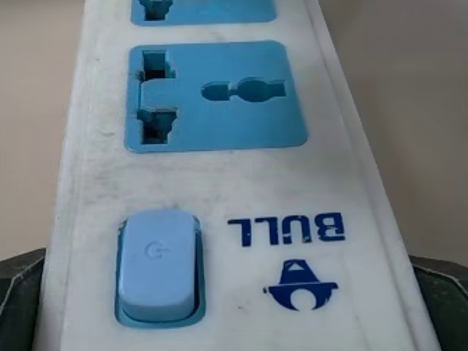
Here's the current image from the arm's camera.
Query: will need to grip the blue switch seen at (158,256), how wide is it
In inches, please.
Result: Something like 0.4 inches.
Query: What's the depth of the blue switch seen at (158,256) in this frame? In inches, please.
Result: That's 3.1 inches.
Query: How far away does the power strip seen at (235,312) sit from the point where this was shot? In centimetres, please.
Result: 7.5 centimetres from the camera.
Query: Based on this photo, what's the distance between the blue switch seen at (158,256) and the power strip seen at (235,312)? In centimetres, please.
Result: That's roughly 1.3 centimetres.
